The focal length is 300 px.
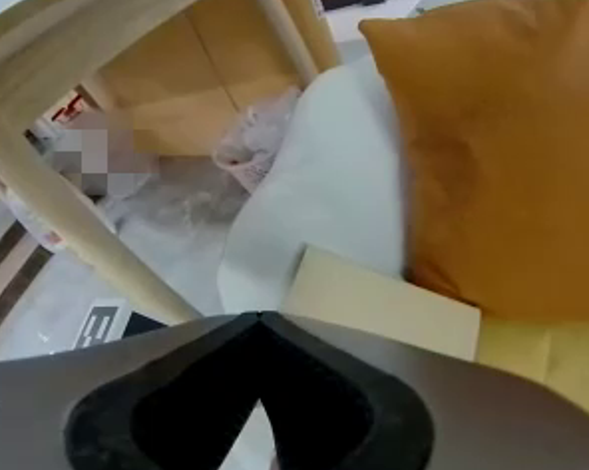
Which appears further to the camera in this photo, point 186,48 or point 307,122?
point 186,48

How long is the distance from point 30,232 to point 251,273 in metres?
1.168

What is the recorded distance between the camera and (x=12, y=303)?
1.243 m

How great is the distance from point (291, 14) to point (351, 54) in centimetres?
19.6

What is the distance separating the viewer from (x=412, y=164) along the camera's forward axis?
341mm

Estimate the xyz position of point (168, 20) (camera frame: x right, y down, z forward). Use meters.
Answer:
(-0.395, -0.665, 0.736)

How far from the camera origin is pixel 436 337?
1.098 feet

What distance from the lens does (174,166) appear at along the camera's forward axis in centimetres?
136.2

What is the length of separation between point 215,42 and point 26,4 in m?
0.751

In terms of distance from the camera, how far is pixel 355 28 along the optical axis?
27.35 inches

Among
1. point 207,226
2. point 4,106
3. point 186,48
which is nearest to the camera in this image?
point 4,106

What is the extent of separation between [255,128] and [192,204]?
21.25 inches

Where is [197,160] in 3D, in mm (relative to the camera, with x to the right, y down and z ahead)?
(-445, -336, 1304)

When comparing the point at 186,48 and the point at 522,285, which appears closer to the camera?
the point at 522,285

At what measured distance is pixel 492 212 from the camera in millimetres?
264

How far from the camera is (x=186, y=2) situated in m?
0.363

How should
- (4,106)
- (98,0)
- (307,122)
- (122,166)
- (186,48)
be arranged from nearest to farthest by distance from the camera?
(4,106) → (98,0) → (307,122) → (186,48) → (122,166)

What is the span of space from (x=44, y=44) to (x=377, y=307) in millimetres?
464

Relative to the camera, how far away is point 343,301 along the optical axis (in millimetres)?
329

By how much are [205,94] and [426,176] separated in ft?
2.958

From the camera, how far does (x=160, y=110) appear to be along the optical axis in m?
1.145

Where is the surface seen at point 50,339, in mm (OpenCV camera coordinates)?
(-990, 491, 1034)

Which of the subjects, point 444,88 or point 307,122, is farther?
point 307,122
